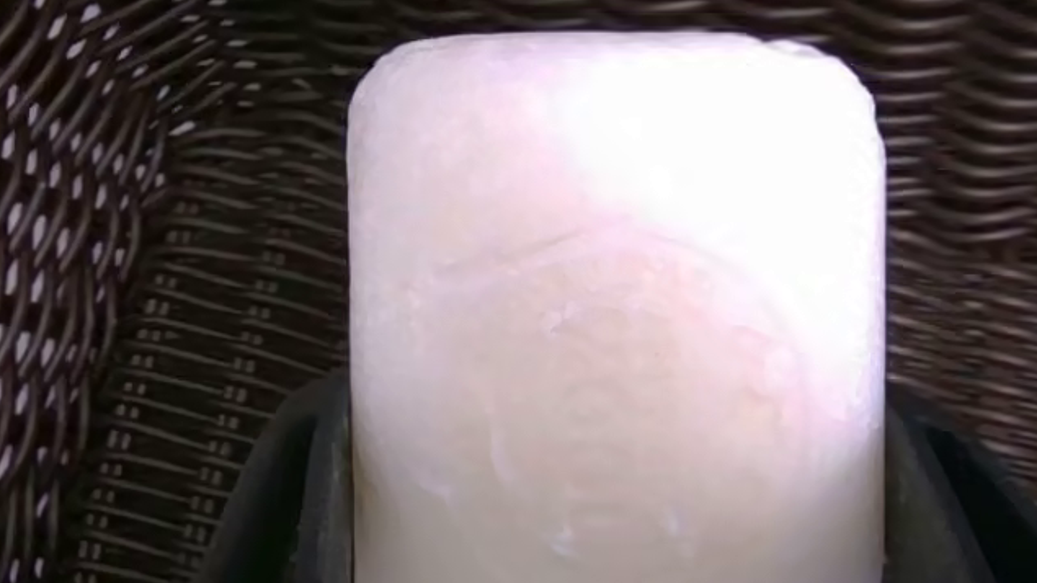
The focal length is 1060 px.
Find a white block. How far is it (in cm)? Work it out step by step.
Location: (621, 185)
Edges: (355, 419), (882, 419)
Span in pixels = 882 - 355 = 527 px
True span ≈ 7.7 cm
Depth = focal length · true span / span in pixels = 1060 · 7.7 / 527 = 15.5 cm
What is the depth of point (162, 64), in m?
0.215
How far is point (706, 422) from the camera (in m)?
0.151
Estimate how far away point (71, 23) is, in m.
0.192
